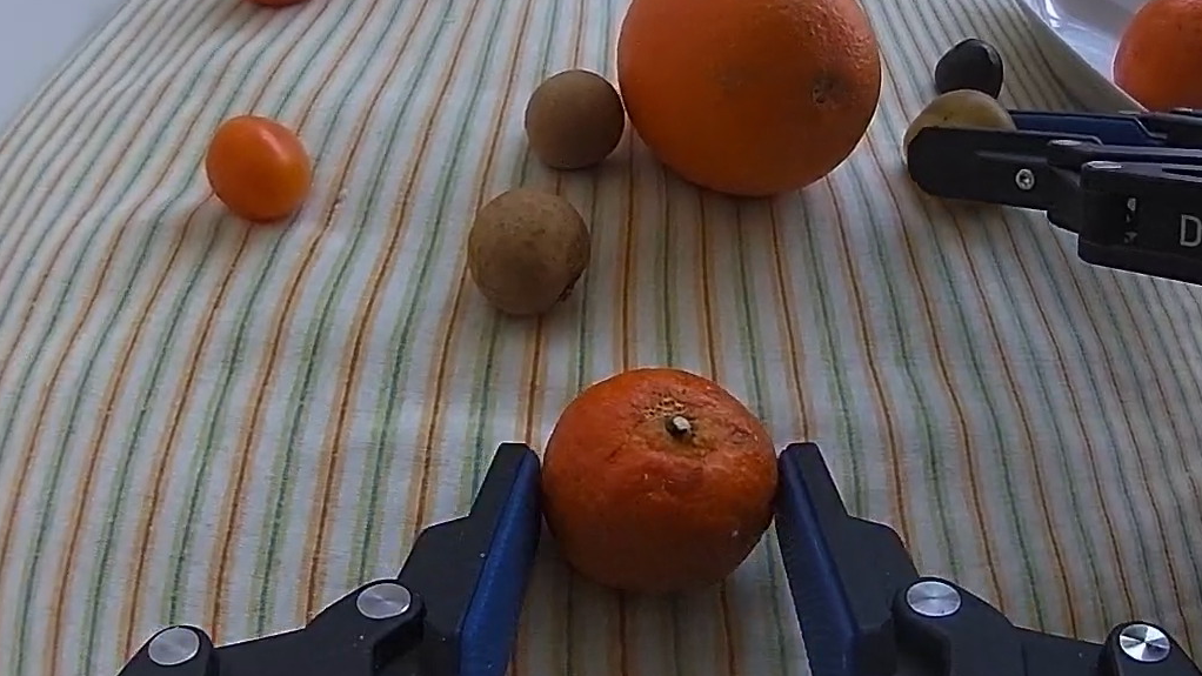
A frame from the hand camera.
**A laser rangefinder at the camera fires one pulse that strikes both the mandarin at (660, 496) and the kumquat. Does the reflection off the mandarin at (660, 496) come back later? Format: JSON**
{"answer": "no"}

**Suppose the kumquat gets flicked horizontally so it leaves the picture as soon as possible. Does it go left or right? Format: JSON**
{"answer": "left"}

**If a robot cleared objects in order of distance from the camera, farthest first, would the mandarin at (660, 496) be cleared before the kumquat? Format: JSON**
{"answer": "no"}

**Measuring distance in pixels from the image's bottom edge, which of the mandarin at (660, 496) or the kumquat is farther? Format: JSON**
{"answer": "the kumquat"}

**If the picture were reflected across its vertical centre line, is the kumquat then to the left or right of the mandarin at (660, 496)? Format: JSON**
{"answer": "right"}

